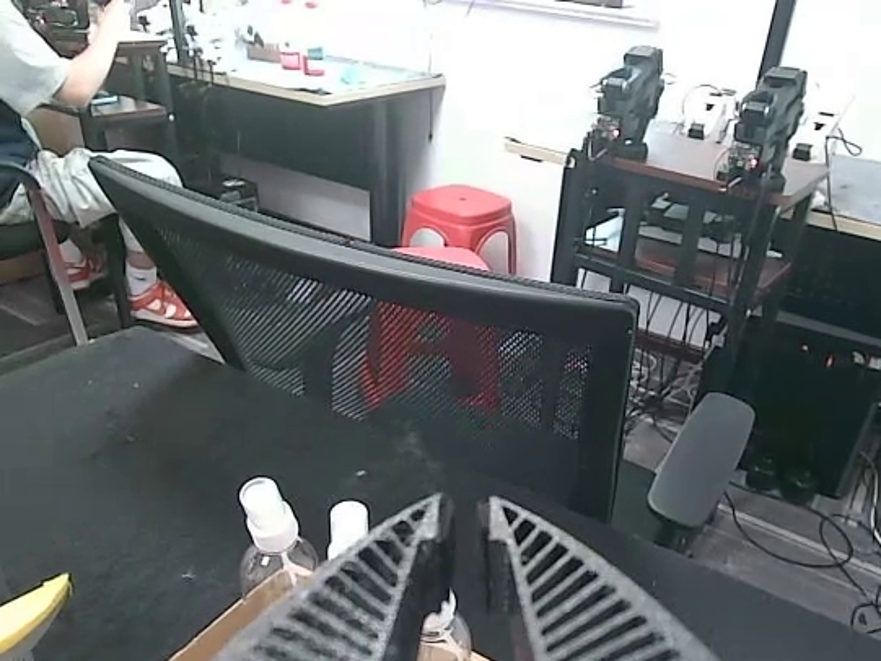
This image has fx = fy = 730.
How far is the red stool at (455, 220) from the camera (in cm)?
192.9
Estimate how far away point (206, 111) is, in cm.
206.1
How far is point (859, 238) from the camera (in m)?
1.401
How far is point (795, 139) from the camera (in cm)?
126.5
